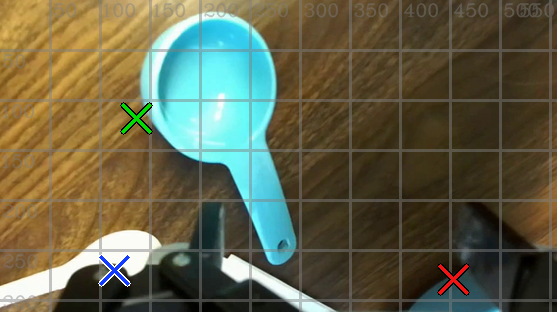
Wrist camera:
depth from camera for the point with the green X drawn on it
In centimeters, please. 22.2 centimetres
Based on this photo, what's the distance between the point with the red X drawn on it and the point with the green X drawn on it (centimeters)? 21.4 centimetres
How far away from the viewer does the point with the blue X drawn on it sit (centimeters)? 10.5 centimetres
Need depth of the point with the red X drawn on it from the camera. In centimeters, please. 27.7 centimetres
